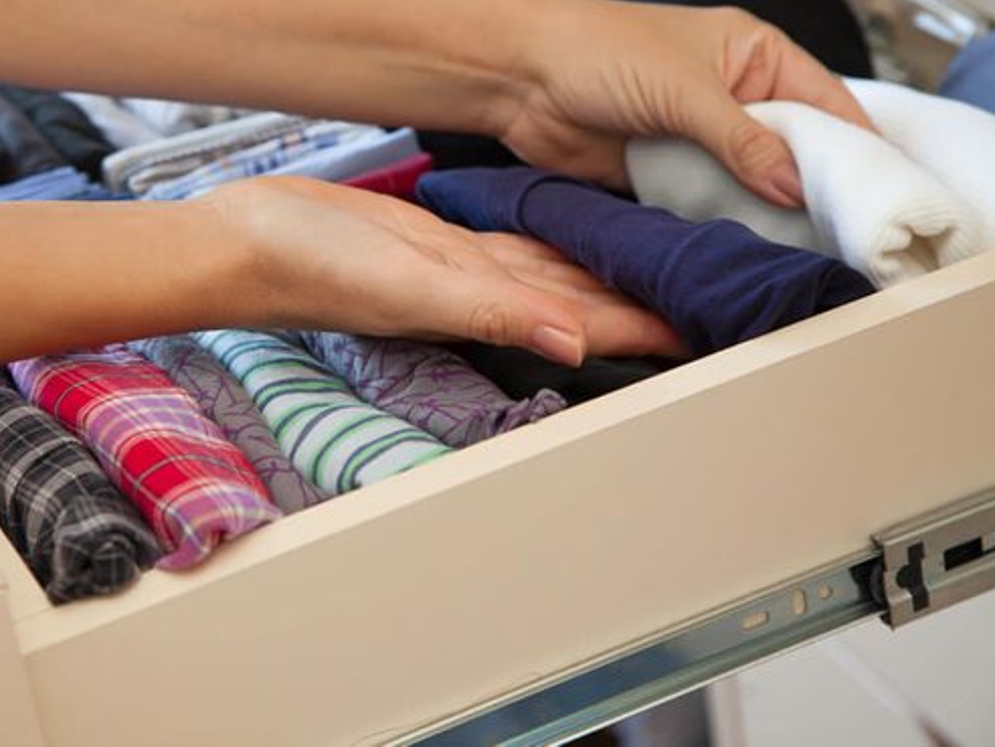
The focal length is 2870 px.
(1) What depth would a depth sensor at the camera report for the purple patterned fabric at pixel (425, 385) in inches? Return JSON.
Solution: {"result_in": 40.8}
